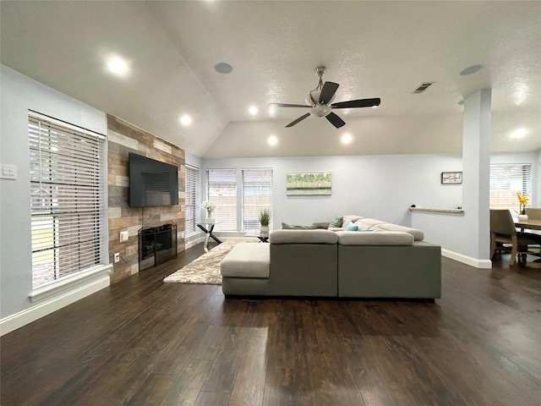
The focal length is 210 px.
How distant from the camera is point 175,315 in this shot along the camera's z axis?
6.95ft

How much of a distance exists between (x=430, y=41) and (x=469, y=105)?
212cm

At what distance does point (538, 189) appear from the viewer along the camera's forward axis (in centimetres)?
552

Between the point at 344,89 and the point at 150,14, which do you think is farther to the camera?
the point at 344,89

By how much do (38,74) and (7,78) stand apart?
9.5 inches

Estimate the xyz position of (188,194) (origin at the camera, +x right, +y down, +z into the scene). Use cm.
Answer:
(-215, -21, 552)

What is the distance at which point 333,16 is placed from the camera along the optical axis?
6.88 ft

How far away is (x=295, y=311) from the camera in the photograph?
7.23 ft

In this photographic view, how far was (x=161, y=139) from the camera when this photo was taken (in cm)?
421

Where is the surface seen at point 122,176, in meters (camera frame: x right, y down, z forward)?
(-2.25, -0.41, 3.23)

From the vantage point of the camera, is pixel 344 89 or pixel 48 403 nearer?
pixel 48 403

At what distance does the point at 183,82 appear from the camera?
3.11m

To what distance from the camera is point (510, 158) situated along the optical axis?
567 centimetres

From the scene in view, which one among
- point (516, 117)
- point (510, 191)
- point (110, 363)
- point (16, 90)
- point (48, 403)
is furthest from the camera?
point (510, 191)

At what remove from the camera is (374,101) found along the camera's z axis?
8.90 ft

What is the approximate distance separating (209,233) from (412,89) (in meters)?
4.69

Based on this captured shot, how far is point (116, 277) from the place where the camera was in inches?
121

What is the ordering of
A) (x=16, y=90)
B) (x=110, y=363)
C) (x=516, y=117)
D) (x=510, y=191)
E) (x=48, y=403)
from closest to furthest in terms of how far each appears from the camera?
(x=48, y=403) < (x=110, y=363) < (x=16, y=90) < (x=516, y=117) < (x=510, y=191)

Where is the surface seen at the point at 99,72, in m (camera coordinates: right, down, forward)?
(-1.92, -1.46, 2.38)

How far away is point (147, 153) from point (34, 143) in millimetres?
1718

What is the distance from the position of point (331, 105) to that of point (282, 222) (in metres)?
3.72

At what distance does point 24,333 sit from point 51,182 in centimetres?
145

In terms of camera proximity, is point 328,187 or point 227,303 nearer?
point 227,303
